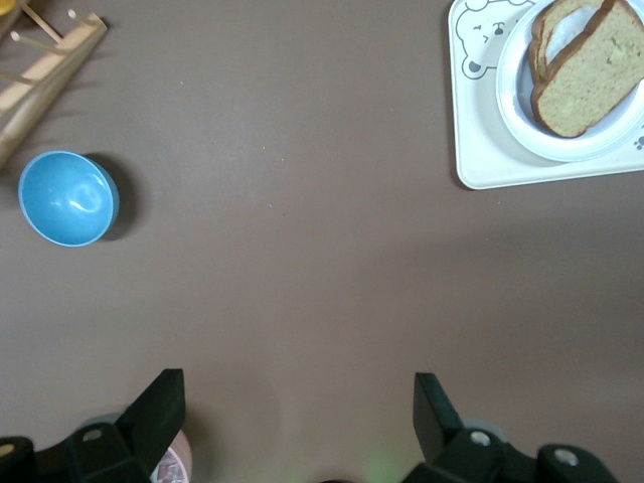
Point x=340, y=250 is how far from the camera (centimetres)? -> The depth is 60.4 cm.
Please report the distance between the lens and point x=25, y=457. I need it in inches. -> 3.9 in from the camera.
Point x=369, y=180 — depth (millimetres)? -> About 581 mm from the camera.
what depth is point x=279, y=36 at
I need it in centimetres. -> About 54.4 cm.
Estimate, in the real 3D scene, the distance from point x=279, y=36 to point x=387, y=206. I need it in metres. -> Roughly 0.287 m.
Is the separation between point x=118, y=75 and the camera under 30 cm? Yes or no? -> no
